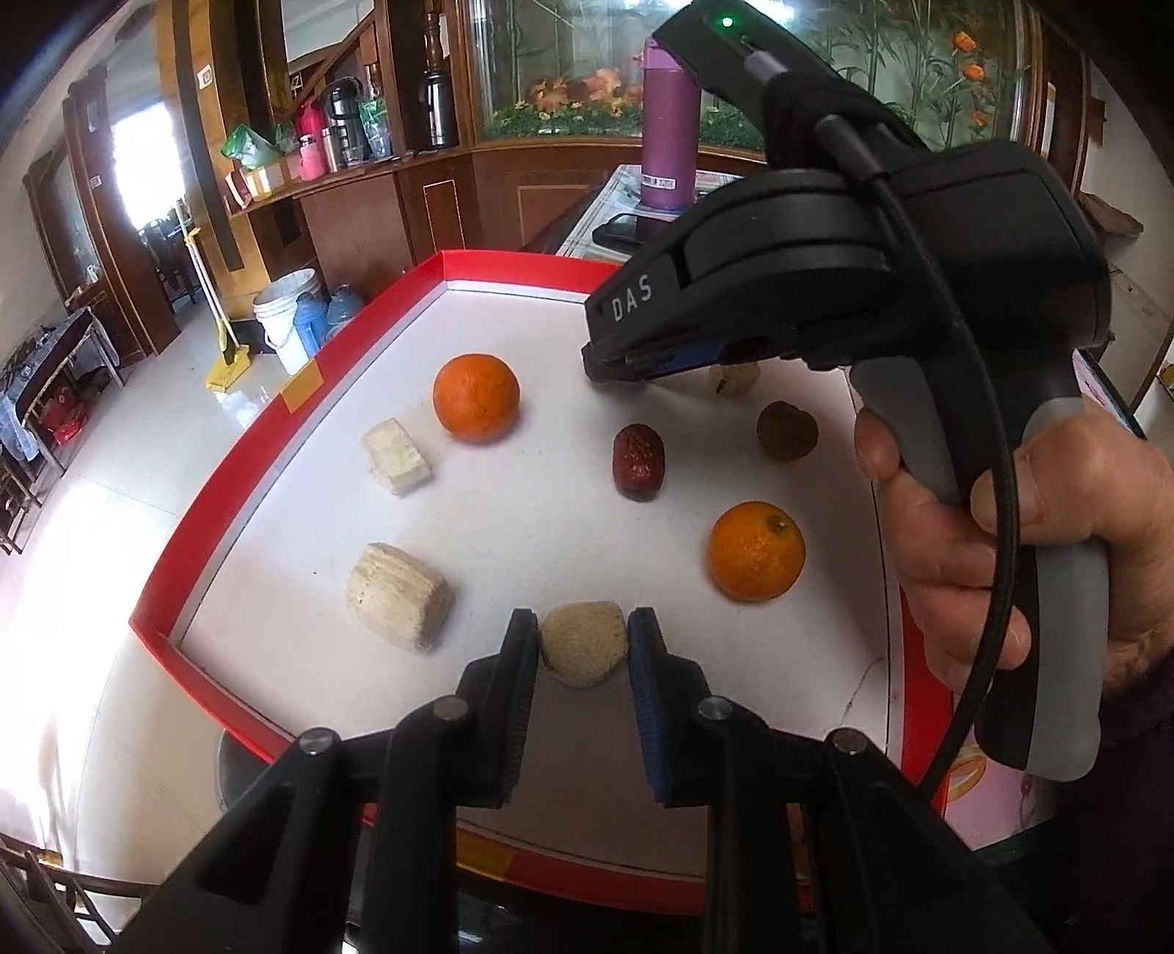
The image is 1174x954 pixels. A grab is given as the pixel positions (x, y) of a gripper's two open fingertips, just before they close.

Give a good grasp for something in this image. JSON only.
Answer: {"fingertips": [[707, 407], [852, 479]]}

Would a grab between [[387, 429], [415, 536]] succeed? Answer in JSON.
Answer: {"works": true}

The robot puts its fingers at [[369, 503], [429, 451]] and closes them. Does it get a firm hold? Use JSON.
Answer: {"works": true}

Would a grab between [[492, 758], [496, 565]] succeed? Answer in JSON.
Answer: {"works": false, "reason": "misses"}

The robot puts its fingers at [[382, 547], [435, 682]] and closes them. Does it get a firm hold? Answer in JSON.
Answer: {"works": true}

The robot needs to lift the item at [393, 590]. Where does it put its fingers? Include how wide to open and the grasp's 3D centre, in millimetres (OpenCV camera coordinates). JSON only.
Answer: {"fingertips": [[342, 593], [479, 622]], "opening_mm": 47, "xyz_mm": [-53, 31, 128]}

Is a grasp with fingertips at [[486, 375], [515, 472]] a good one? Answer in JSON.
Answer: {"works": true}

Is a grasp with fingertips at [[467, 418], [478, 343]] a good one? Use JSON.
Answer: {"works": false, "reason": "finger_hits_object"}

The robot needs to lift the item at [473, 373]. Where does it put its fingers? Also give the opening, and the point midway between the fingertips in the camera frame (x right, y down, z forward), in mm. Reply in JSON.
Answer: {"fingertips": [[403, 413], [570, 422]], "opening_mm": 70, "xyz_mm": [-38, -35, 173]}

